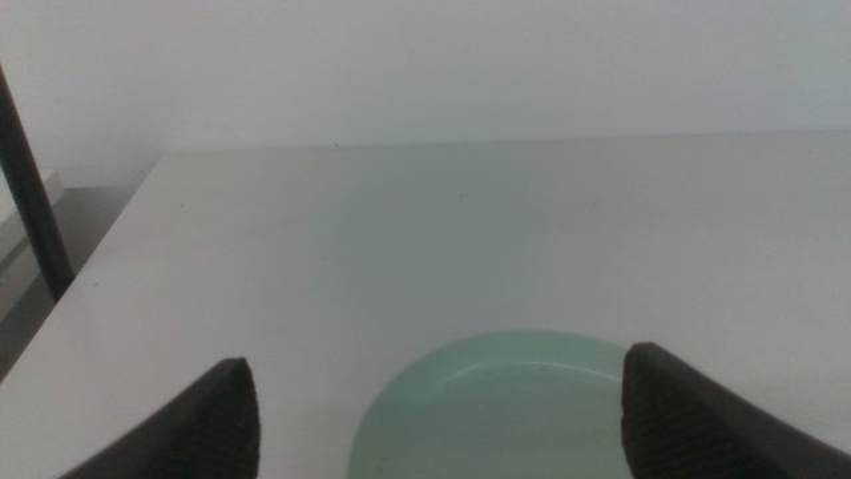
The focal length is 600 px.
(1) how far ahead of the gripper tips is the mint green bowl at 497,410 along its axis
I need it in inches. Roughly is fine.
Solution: Looks like 6 in.
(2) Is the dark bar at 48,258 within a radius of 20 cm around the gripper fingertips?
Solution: No
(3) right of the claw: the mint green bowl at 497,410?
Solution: Yes
